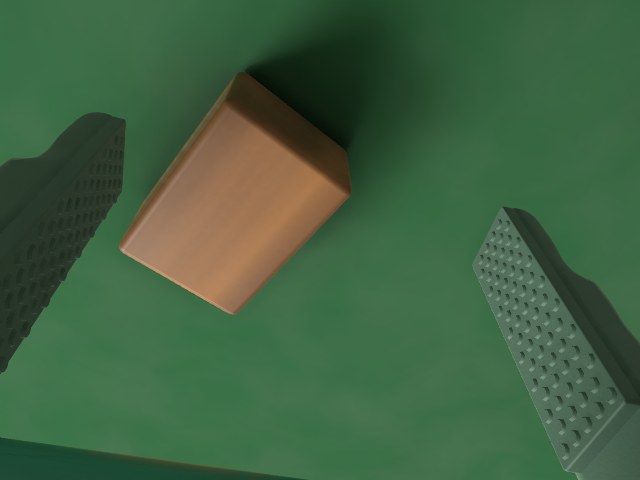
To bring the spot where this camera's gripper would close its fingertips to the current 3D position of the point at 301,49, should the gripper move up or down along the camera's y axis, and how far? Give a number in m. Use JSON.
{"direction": "up", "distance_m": 0.053}

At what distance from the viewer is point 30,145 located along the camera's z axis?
0.631ft

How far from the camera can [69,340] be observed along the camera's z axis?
0.246 meters

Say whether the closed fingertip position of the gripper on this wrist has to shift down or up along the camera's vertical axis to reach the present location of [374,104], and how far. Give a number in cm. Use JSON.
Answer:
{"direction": "up", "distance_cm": 3.7}

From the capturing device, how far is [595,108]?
0.188 metres

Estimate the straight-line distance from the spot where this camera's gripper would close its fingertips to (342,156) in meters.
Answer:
0.044

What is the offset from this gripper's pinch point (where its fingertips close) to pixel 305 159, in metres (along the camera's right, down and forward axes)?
(-0.003, -0.014, 0.015)

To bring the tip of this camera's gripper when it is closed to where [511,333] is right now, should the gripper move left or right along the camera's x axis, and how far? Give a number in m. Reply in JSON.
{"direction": "right", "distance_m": 0.049}

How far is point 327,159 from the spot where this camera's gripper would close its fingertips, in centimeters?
2.9

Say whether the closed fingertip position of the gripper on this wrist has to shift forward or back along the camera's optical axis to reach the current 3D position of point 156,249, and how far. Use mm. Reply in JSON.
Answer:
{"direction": "forward", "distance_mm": 32}

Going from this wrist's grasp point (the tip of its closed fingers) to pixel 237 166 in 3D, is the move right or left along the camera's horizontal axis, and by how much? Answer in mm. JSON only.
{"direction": "left", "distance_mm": 24}

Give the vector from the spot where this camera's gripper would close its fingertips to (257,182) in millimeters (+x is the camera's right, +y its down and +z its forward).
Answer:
(-18, -7, 18)

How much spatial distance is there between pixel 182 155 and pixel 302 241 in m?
0.049

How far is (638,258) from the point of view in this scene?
0.736 feet

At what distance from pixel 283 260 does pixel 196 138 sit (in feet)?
0.168

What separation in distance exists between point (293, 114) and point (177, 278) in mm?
71

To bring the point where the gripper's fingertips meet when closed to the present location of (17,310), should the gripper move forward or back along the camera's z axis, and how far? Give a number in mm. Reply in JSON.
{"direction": "back", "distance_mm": 57}

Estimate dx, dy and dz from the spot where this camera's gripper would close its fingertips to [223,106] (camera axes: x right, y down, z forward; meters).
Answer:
(-0.027, -0.028, 0.006)

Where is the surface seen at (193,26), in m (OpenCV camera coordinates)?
(-0.042, -0.071, 0.171)

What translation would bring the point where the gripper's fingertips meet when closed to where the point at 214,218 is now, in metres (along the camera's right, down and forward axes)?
(-0.034, 0.004, 0.025)
